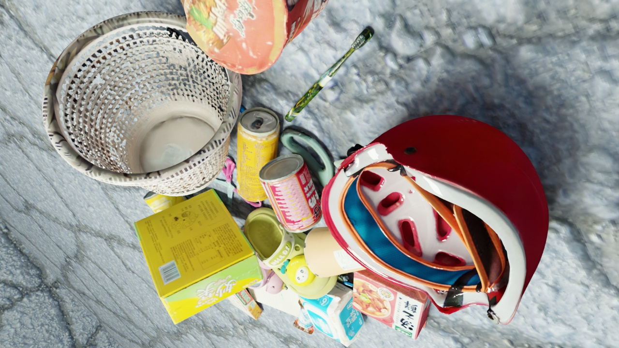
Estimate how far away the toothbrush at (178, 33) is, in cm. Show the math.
Edge pixels: (172, 28), (245, 110)
True span across the line of sight: about 15.7 cm
Span in pixels = sqrt((245 - 172)^2 + (110 - 28)^2) = 110 px
Focal length: about 440 px
Depth = focal length * true span / span in pixels = 440 * 15.7 / 110 = 62.8 cm
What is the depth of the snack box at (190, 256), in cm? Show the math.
Edge pixels: (171, 206), (219, 302)
True span across the line of sight: about 18.3 cm
Span in pixels = sqrt((219 - 171)^2 + (302 - 206)^2) = 107 px
Depth = focal length * true span / span in pixels = 440 * 18.3 / 107 = 75.3 cm
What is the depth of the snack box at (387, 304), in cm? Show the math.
Edge pixels: (353, 283), (426, 320)
True span across the line of sight: about 12.8 cm
Span in pixels = sqrt((426 - 353)^2 + (320 - 283)^2) = 82 px
Depth = focal length * true span / span in pixels = 440 * 12.8 / 82 = 68.7 cm
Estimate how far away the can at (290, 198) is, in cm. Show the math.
Edge pixels: (276, 158), (308, 229)
True span across the line of sight: about 11.0 cm
Span in pixels = sqrt((308 - 276)^2 + (229 - 158)^2) = 78 px
Depth = focal length * true span / span in pixels = 440 * 11.0 / 78 = 62.1 cm
